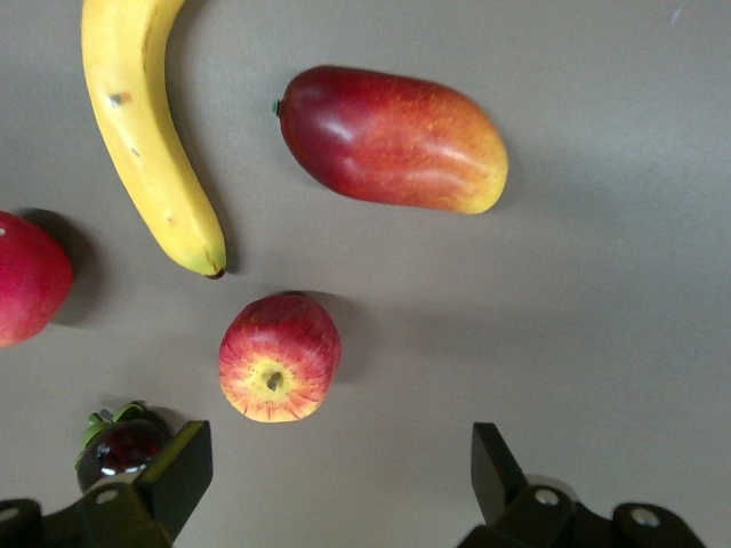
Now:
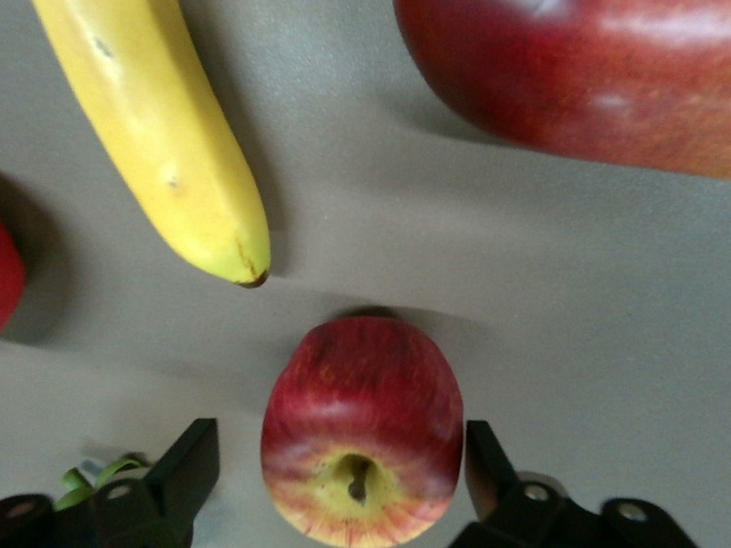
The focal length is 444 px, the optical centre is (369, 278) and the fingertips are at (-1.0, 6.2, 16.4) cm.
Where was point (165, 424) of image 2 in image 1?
[159, 378]
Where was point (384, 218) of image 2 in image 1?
[293, 237]
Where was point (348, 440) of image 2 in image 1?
[264, 352]
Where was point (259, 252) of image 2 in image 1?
[219, 257]
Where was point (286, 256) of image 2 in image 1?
[237, 261]
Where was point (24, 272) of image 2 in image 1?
[72, 276]
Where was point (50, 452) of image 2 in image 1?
[78, 404]
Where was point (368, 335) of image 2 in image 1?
[282, 303]
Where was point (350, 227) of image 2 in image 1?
[274, 243]
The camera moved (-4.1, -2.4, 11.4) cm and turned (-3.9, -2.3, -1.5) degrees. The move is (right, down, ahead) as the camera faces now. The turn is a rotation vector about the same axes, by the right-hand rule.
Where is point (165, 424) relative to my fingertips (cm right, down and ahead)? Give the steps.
In image 1: (159, 378)
Lens distortion: small
Corrected for the turn = (159, 378) rotated by (3.9, 2.3, 1.5) degrees = (181, 340)
Shift in y = 340 - 424 = -84 px
Pixels from centre = 340 - 278 = 62 px
Depth = (focal length * move down - pixels from centre * move ahead) / shift = (444 * (-2.4) - 62 * 11.4) / (-84) = (-1065.6 - 706.8) / (-84) = -1772.4 / (-84) = 21.1 cm
Right of the camera = (x - centre x) * depth / focal length = (165 - 369) * 21.1 / 444 = -9.7 cm
Down from the camera = (y - centre y) * depth / focal length = (424 - 278) * 21.1 / 444 = 6.9 cm
From the fingertips = (right, down, depth) - fingertips = (-9.7, 6.9, 21.1) - (-1.0, 6.2, 16.4) = (-8.7, 0.7, 4.7) cm
Between the fingers? no
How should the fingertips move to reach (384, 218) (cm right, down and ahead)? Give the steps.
In image 1: (293, 237)
Lens distortion: small
Corrected for the turn = (293, 237) rotated by (3.9, 2.3, 1.5) degrees = (312, 205)
Shift in x = 312 - 384 = -72 px
Pixels from centre = 312 - 369 = -57 px
Depth = (focal length * move right - pixels from centre * move ahead) / shift = (444 * (-4.1) - (-57) * 11.4) / (-72) = (-1820.4 - (-649.8)) / (-72) = -1170.6 / (-72) = 16.3 cm
Right of the camera = (x - centre x) * depth / focal length = (384 - 369) * 16.3 / 444 = 0.6 cm
Down from the camera = (y - centre y) * depth / focal length = (218 - 278) * 16.3 / 444 = -2.2 cm
From the fingertips = (right, down, depth) - fingertips = (0.6, -2.2, 16.3) - (-1.0, 6.2, 16.4) = (1.6, -8.4, -0.1) cm
Between the fingers? no
